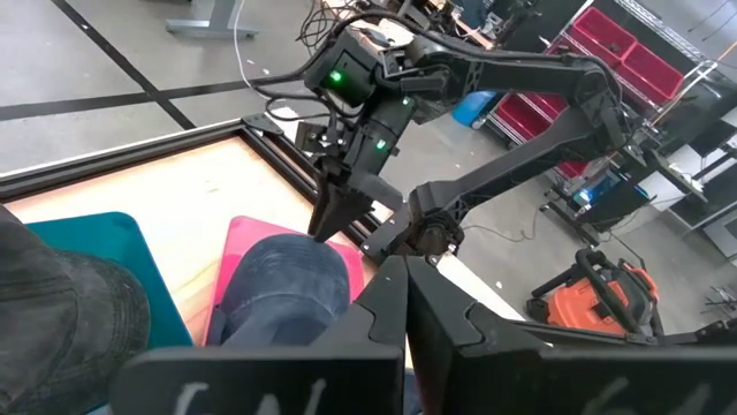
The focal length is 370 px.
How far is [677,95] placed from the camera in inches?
143.68

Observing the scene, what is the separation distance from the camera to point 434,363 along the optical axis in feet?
0.242

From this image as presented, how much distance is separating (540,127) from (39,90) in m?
4.318

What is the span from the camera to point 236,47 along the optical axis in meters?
2.685

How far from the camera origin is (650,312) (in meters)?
2.068

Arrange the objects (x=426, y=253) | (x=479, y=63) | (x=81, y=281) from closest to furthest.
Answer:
1. (x=81, y=281)
2. (x=479, y=63)
3. (x=426, y=253)

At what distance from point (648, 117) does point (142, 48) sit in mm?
4450

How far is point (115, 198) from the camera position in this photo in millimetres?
468

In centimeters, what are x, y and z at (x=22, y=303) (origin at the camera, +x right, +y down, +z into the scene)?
(-24.2, 6.4, 25.6)

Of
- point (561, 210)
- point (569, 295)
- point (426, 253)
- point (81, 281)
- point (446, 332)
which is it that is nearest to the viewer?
point (446, 332)

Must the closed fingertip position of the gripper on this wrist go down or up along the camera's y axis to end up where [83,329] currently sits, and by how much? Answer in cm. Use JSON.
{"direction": "down", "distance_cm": 7.9}

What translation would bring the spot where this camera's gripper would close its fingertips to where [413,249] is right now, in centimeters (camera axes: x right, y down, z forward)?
(5.9, 4.4, 50.2)

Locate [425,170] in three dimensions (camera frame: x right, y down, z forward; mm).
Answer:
(440, -333, 3048)

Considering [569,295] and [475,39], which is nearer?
[569,295]

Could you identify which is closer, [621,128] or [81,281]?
[81,281]

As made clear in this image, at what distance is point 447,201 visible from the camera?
56.8 cm

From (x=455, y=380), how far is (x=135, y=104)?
2.159 m

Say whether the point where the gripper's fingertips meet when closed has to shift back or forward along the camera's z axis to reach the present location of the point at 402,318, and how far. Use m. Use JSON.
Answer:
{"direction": "back", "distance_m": 0.040}

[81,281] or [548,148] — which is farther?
[548,148]

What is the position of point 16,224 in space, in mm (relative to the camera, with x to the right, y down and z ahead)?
(-265, 10, 276)

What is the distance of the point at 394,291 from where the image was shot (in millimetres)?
81

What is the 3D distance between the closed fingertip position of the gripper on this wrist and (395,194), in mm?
283

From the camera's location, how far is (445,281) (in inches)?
3.37

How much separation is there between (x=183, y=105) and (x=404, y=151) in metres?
1.678

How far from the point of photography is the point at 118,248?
0.401 meters

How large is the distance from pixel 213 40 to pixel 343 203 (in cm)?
267.1

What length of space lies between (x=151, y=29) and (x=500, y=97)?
3.462 metres
